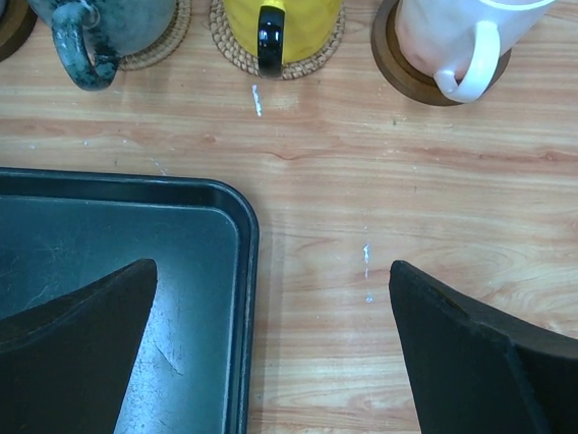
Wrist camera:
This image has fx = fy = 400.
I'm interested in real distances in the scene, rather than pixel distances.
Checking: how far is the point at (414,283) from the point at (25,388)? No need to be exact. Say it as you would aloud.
Four inches.

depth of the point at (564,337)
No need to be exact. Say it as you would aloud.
Three inches.

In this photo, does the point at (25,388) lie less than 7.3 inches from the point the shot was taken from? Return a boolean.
True

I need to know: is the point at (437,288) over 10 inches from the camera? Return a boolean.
False

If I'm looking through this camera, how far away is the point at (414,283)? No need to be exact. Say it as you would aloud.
Five inches.

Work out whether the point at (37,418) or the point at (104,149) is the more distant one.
The point at (104,149).

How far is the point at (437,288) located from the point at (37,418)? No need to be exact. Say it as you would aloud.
Four inches.

